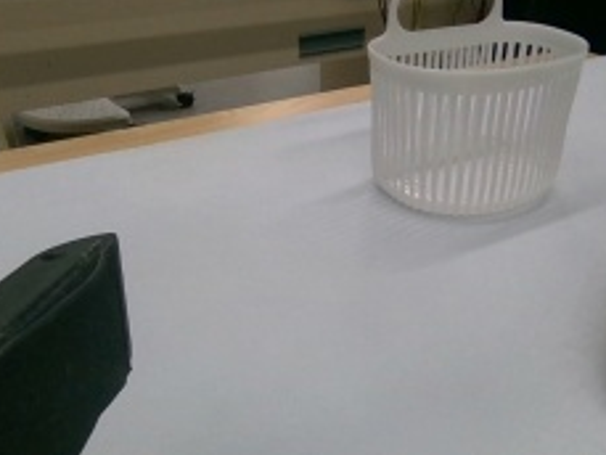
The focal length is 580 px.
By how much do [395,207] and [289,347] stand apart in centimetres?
13.9

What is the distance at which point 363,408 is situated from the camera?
22.9cm

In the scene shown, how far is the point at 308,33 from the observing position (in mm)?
1593

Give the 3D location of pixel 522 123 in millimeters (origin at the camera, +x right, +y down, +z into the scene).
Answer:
(123, -59, 314)

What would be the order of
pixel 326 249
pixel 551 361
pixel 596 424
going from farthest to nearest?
pixel 326 249 > pixel 551 361 > pixel 596 424

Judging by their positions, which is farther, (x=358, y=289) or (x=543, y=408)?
(x=358, y=289)

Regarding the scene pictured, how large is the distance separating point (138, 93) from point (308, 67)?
2.107 ft

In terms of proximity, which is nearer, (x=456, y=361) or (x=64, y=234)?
(x=456, y=361)

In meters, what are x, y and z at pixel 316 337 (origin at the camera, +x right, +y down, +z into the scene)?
(0.006, 0.050, 0.264)

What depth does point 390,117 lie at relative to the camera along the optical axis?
334mm

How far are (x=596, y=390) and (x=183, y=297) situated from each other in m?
0.194

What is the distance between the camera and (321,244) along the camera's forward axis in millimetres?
329

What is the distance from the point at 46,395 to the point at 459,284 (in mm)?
249

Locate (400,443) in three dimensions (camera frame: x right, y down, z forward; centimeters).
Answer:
(3.7, 8.1, 21.4)

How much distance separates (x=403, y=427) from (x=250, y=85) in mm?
2025

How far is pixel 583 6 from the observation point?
1.309 metres

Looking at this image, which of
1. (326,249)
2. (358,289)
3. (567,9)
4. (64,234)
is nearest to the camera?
(358,289)

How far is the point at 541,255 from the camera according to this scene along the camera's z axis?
0.312 m

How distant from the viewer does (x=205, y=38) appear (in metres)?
1.483

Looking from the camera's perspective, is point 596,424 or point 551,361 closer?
point 596,424

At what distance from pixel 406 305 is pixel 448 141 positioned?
100 millimetres

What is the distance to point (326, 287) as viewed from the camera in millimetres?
296

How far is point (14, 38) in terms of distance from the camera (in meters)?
1.294
